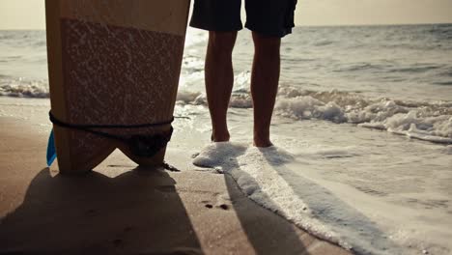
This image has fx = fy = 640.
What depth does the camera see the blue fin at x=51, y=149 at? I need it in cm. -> 204.7 centimetres
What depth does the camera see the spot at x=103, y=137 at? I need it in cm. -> 197.0 centimetres
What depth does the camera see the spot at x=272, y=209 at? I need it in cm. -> 178.5 centimetres
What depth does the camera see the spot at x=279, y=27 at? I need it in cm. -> 221.9 centimetres
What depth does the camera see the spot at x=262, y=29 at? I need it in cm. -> 221.7 centimetres
